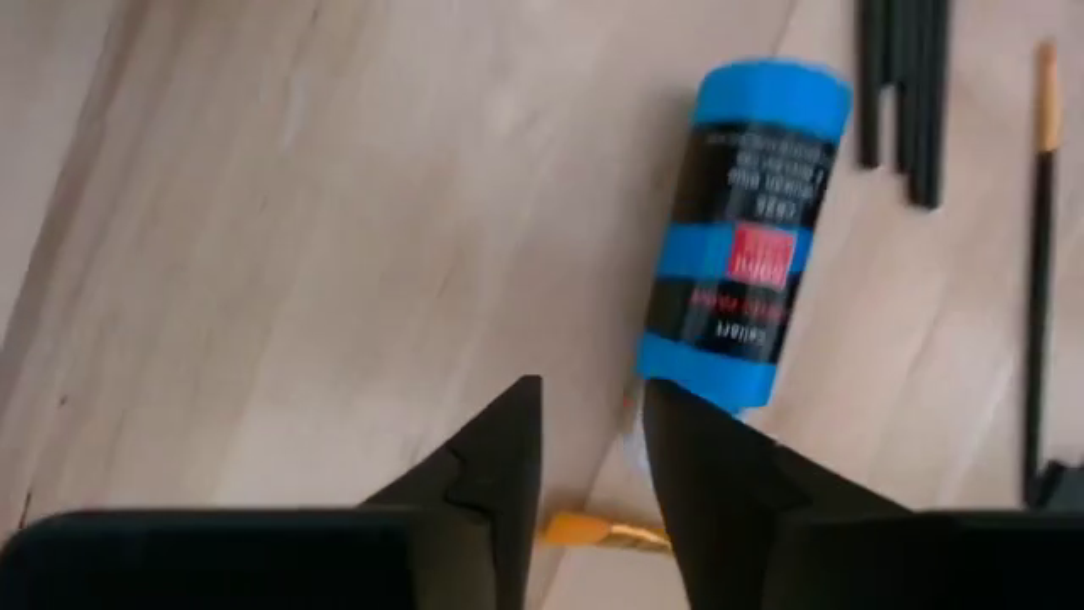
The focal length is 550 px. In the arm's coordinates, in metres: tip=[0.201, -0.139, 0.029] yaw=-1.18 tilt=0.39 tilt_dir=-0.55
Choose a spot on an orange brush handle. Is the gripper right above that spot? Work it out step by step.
Orange brush handle: at (602, 534)
Going straight down, the gripper lands at: (541, 366)
Error right in the picture ≈ 0.018 m
Error up in the picture ≈ -0.049 m
Picture right, in the arm's axes = (cos(yaw), sin(yaw)) = (cos(-1.18), sin(-1.18)) = (0.381, -0.925)
Picture up, in the arm's axes = (-sin(yaw), cos(yaw)) = (0.925, 0.381)
Move = error right * picture right + error up * picture up = 0.018 * (0.381, -0.925) + (-0.049) * (0.925, 0.381) = (-0.038, -0.035) m
Target = tip + move = (0.201, -0.139) + (-0.038, -0.035) = (0.163, -0.174) m
Length of the move = sqrt((-0.038)^2 + (-0.035)^2) = 0.052 m
Lined up (within 0.02 m)? 0.052 >= 0.02, so no
